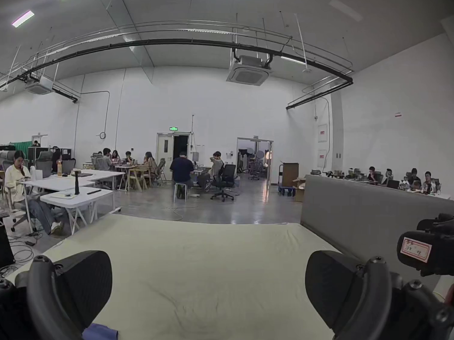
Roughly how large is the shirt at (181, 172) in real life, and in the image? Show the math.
Actual size ≈ 59.0 cm
Endpoints: (181, 157), (181, 182)
Apparent size = 182 − 157 = 25 px
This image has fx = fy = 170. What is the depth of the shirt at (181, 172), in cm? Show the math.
Depth = focal length × actual size ÷ apparent size = 170 × 59.0 ÷ 25 = 401.2 cm
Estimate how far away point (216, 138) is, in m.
7.40
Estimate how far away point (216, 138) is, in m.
7.41
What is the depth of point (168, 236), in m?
1.24
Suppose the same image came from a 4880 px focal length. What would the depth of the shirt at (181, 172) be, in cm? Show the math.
Depth = focal length × actual size ÷ apparent size = 4880 × 59.0 ÷ 25 = 11516.8 cm
